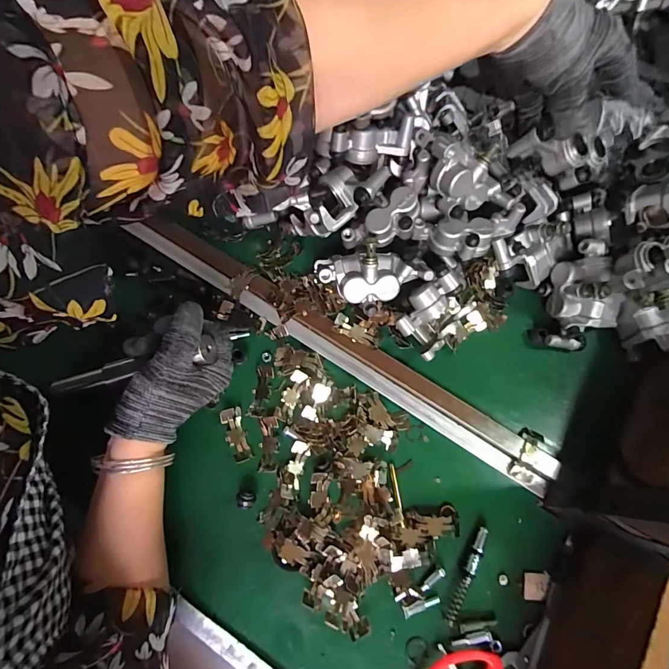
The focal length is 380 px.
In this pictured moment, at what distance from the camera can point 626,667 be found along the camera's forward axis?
25.6cm

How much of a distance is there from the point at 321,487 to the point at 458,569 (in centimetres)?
14.3

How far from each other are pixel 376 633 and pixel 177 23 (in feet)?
1.437

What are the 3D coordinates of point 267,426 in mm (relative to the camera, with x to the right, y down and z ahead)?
(-66, 92, 368)

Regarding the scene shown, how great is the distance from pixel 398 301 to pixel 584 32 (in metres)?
0.246

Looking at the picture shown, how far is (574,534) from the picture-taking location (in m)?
0.346

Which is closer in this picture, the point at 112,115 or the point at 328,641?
the point at 112,115

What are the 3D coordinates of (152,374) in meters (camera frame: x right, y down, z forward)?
(-0.136, 0.030, 0.278)

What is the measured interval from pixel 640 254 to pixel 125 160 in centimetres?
42.5

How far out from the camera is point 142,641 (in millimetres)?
261

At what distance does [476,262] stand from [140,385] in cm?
37.2

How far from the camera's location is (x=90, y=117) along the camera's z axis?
16.3cm

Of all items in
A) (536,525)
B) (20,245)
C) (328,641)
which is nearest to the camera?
(20,245)

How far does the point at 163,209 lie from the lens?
43.9 cm

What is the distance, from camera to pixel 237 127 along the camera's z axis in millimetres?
217

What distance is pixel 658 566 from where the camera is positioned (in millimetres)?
275

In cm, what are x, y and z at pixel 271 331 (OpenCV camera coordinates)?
(-6.8, -0.2, 40.6)

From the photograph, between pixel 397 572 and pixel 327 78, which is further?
pixel 397 572

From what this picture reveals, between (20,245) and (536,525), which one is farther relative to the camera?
(536,525)

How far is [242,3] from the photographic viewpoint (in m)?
0.183

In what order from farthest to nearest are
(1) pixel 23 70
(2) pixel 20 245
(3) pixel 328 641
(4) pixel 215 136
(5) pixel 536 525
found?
(5) pixel 536 525
(3) pixel 328 641
(4) pixel 215 136
(2) pixel 20 245
(1) pixel 23 70

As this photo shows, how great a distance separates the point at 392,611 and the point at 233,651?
14.0cm

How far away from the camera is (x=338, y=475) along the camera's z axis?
1.179 feet
